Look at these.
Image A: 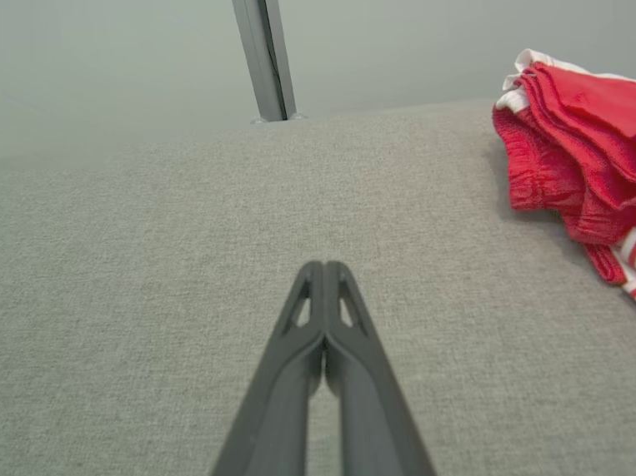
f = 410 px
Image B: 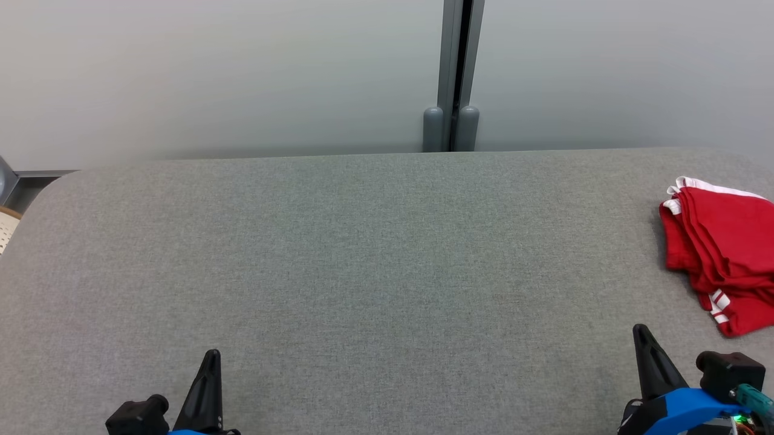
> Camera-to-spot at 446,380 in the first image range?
17.2 centimetres
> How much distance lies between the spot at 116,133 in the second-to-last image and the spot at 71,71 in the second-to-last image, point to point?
11.6 centimetres
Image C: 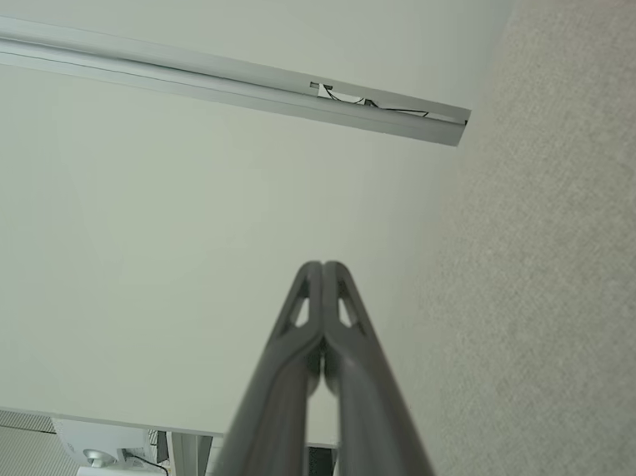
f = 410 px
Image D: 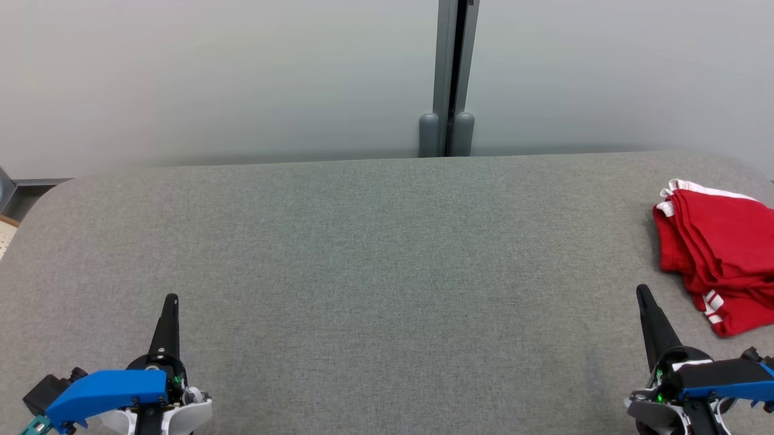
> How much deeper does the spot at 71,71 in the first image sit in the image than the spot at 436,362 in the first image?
50.8 centimetres
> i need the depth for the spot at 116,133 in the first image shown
74.6 centimetres
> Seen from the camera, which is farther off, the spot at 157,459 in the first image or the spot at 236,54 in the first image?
The spot at 236,54 in the first image
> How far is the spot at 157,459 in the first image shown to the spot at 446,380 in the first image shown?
12.5 centimetres
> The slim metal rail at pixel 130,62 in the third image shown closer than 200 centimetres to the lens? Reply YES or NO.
YES
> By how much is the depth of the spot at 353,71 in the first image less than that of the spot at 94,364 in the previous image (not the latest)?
41.2 centimetres
